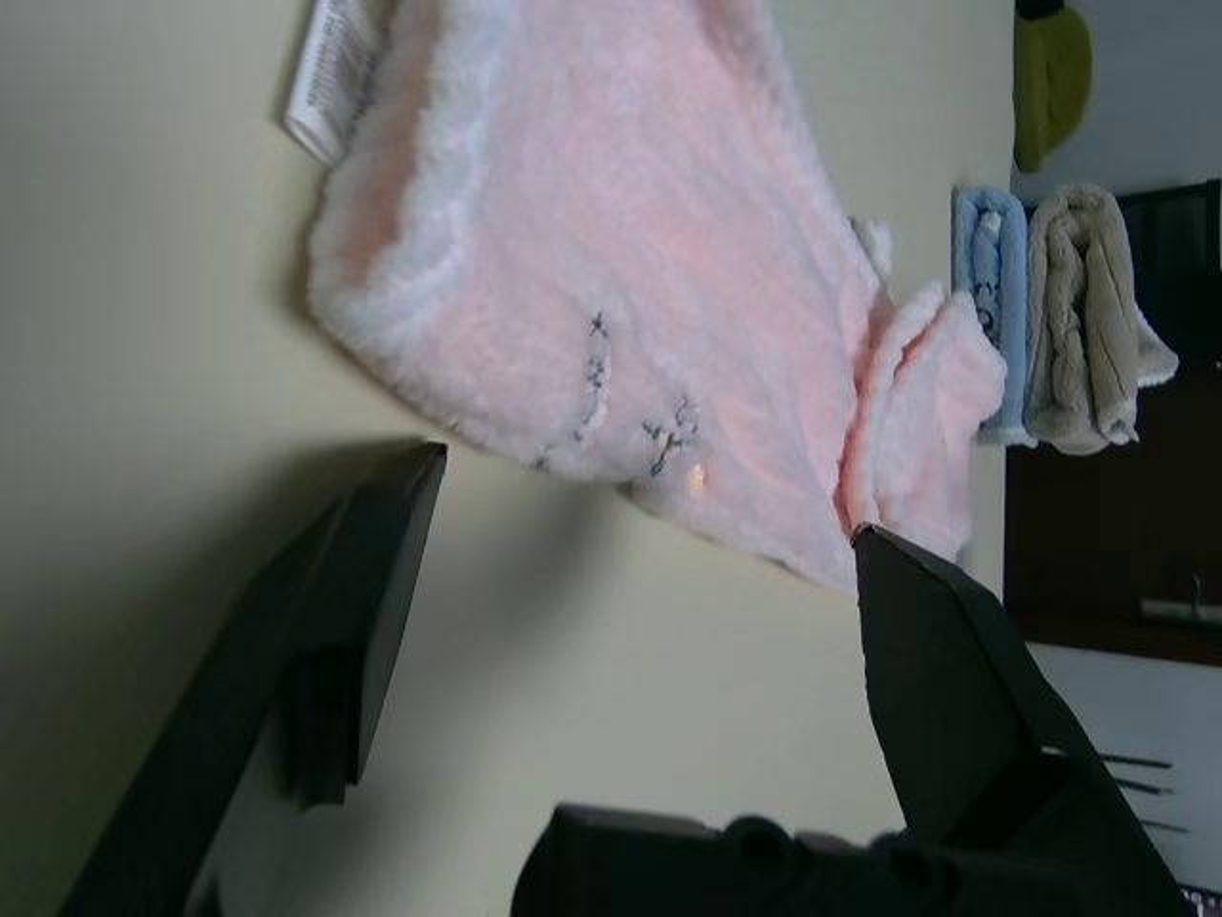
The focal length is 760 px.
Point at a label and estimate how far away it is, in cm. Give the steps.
Pixel: (329, 73)
Edges: (296, 65), (369, 85)
Size in the image = sqrt((369 - 296)**2 + (85 - 65)**2) = 76 px
True size ~ 1.2 cm
Depth = focal length * true size / size in the image = 760 * 1.2 / 76 = 12.0 cm
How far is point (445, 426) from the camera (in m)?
0.131
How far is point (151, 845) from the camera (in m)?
0.061
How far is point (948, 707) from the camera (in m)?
0.096
